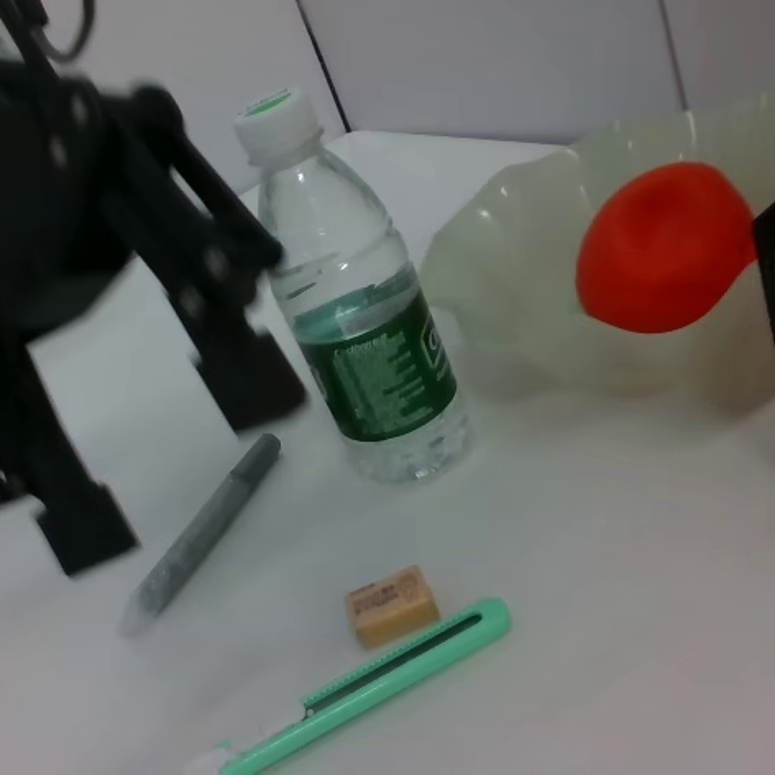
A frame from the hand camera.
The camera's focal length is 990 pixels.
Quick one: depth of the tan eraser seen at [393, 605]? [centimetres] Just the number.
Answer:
37.4
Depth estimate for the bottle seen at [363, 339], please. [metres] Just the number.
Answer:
0.413
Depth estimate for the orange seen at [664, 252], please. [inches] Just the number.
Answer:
17.3
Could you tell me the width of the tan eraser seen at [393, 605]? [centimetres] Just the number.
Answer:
2.4
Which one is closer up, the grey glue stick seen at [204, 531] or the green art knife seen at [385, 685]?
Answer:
green art knife
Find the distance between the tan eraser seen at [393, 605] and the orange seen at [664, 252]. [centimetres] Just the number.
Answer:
19.9
